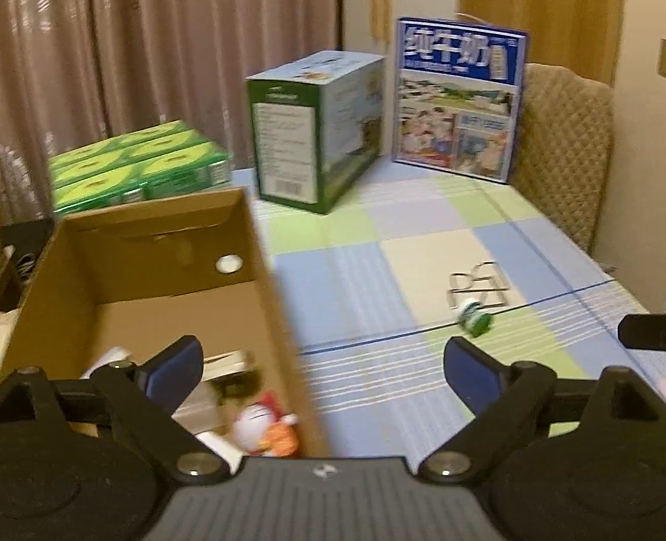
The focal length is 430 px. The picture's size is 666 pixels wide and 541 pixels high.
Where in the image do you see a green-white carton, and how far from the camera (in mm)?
(316, 133), 574 mm

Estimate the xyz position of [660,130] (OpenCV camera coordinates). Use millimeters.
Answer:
(795, -317, 761)

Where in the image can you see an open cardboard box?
(273, 298)

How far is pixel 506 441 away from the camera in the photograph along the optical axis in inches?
2.65

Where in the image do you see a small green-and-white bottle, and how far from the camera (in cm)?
(476, 318), 44.0 cm

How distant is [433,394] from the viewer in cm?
39.2

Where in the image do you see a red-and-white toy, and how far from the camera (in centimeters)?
(262, 426), 30.7 centimeters

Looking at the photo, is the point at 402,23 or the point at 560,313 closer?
the point at 560,313

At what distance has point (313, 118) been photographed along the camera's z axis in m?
0.562

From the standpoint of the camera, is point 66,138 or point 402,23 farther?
point 66,138

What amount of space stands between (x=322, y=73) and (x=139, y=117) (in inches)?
42.42

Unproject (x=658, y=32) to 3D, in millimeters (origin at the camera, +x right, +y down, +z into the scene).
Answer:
(781, -541, 665)

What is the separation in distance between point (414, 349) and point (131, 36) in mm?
1406

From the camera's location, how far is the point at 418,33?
64.1cm

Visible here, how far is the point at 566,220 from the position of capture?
0.954 metres

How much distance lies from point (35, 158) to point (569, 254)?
1803mm

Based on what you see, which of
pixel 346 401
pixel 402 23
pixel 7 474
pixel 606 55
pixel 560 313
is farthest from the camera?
pixel 606 55

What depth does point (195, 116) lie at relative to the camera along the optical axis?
4.902ft

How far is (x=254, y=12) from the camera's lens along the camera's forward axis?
1.268 metres

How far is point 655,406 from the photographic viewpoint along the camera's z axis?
66 millimetres

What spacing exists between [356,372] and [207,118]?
4.478ft

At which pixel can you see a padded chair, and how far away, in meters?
[561, 150], 0.851 meters

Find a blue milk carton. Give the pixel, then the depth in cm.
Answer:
[459, 98], 68.0 cm
